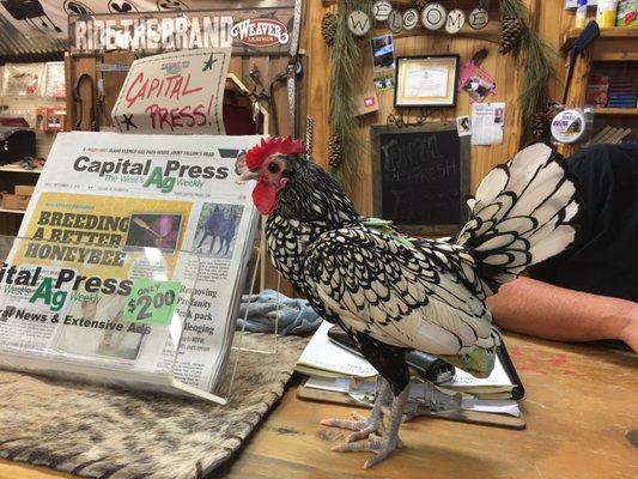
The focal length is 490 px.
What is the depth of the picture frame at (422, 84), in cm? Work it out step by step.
Opposite edges: (395, 79), (457, 79)
True size ~ 28.8 cm
Size in pixels = 457 - 395 = 62 px
Depth = focal length * true size / size in pixels = 490 * 28.8 / 62 = 227.6 cm
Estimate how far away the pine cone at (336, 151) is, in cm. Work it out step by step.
Opposite edges: (335, 133), (335, 169)
True size ~ 17.2 cm
Size in pixels = 169 - 133 = 36 px
Depth = focal length * true size / size in pixels = 490 * 17.2 / 36 = 234.1 cm
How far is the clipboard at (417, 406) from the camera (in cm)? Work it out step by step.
Opposite edges: (296, 393), (520, 407)
True size ~ 30.8 cm
Size in pixels = sqrt((520 - 296)**2 + (407 - 393)**2) = 224 px
Depth = focal length * true size / size in pixels = 490 * 30.8 / 224 = 67.4 cm
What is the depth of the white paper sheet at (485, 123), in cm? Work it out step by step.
Opposite edges: (487, 102), (487, 145)
True size ~ 19.9 cm
Size in pixels = 145 - 102 = 43 px
Depth = focal length * true size / size in pixels = 490 * 19.9 / 43 = 226.8 cm
